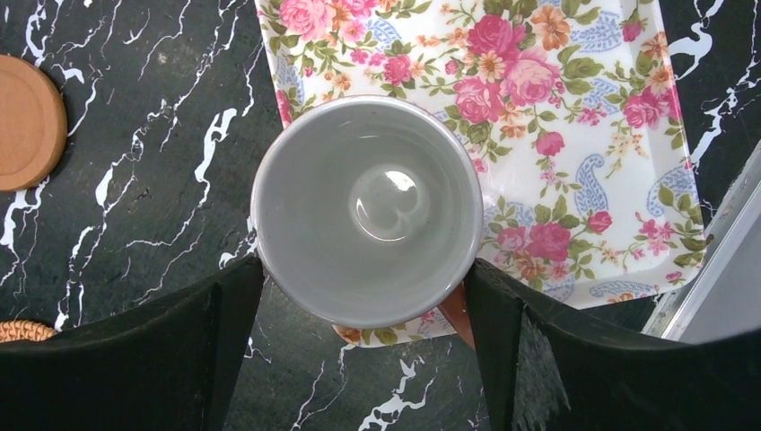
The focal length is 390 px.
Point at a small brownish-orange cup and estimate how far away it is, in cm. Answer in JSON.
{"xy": [368, 211], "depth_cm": 16.5}
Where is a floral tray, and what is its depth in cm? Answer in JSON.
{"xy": [584, 135], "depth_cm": 22.2}
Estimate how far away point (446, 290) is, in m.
0.126
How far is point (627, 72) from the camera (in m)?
0.219
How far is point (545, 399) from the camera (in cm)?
7.8
